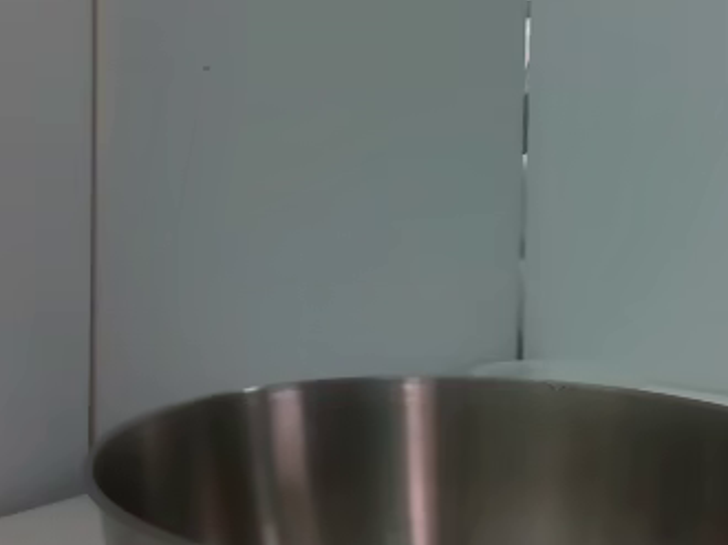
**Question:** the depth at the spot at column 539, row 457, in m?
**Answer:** Maybe 0.446 meters.

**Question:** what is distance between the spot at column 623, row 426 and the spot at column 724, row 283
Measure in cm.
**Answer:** roughly 46.4 centimeters

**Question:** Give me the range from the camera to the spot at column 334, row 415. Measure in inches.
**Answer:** Looks like 17.3 inches.

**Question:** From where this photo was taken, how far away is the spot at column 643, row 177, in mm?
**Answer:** Close to 900 millimeters.

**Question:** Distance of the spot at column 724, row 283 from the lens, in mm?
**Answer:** I'd estimate 876 millimeters.

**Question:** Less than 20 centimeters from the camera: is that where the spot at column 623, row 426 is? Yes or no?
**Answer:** no

